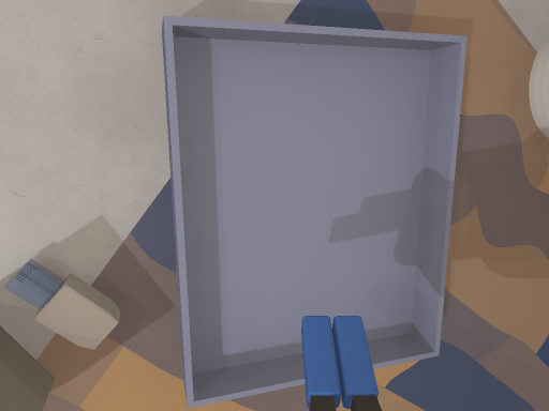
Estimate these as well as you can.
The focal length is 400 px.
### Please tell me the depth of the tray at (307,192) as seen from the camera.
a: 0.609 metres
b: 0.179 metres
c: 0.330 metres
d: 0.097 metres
b

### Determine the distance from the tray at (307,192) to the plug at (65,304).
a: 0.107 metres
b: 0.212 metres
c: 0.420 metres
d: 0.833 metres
a

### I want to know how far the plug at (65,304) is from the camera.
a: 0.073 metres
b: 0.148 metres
b

